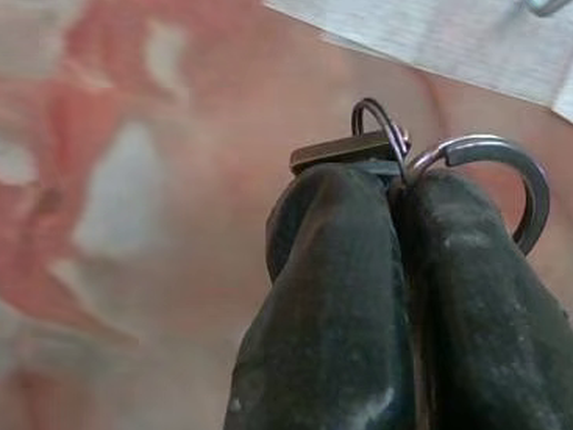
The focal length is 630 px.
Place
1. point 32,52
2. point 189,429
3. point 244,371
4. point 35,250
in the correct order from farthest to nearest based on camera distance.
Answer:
point 189,429, point 35,250, point 32,52, point 244,371

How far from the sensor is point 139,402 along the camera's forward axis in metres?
0.18

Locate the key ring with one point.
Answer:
(487, 183)

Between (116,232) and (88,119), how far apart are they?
0.03m

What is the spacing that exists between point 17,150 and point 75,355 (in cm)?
5.8

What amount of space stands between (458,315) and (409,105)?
88 millimetres

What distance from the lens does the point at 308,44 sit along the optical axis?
0.14 meters

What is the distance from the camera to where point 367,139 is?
12.8 centimetres

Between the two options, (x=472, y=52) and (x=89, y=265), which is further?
(x=89, y=265)

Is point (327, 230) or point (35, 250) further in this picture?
point (35, 250)

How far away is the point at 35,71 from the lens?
137mm

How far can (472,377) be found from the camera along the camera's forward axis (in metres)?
0.06

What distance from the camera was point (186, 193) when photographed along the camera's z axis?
0.502 feet

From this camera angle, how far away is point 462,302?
0.06 metres

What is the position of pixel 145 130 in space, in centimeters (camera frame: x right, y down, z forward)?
(-3.2, -2.0, 14.5)

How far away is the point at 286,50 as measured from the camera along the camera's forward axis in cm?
13.6

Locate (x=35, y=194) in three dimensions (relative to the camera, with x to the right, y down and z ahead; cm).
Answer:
(-5.9, -0.5, 15.2)

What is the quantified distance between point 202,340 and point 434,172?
93 mm
